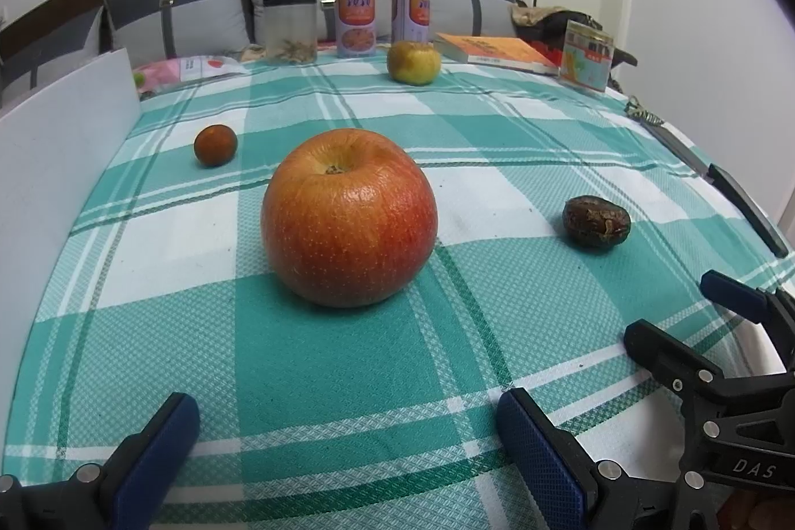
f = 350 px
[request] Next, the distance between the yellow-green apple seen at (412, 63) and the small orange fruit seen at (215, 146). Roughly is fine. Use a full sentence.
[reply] Measured point to point, the yellow-green apple seen at (412, 63) and the small orange fruit seen at (215, 146) are 0.25 m apart.
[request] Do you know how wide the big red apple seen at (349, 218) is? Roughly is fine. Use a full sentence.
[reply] The big red apple seen at (349, 218) is approximately 0.06 m in width.
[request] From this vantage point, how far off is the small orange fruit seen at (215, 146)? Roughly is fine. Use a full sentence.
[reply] The small orange fruit seen at (215, 146) sits 0.21 m from the camera.
